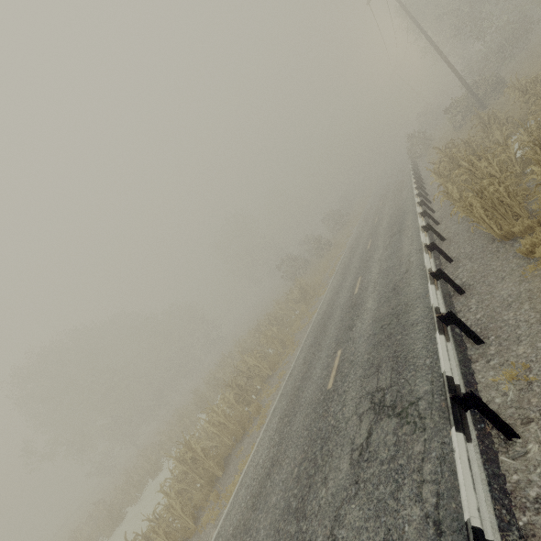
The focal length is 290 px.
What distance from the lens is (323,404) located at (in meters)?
8.11

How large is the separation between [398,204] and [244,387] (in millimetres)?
16431

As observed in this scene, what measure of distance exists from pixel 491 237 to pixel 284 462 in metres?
8.23

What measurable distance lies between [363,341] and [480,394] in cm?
433

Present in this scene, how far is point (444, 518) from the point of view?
3.72 metres

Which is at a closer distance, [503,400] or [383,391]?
[503,400]

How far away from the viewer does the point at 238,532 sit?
689cm

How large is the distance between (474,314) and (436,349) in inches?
46.5

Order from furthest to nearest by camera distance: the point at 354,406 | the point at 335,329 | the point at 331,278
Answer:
1. the point at 331,278
2. the point at 335,329
3. the point at 354,406

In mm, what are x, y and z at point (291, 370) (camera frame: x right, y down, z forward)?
(905, 4422, 12931)

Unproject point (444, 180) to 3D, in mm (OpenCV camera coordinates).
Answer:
(6548, -3400, 11138)

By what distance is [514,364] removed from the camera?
4761 millimetres

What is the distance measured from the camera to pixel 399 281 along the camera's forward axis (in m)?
10.5

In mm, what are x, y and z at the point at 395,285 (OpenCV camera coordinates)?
(4453, 543, 10504)

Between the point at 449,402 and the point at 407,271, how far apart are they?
735 cm

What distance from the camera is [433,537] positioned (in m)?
3.65

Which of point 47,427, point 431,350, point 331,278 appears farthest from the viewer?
point 47,427

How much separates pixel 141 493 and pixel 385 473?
22166 mm

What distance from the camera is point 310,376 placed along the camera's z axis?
10.4 metres

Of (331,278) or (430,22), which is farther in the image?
(430,22)

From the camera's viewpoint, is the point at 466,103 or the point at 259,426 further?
the point at 466,103
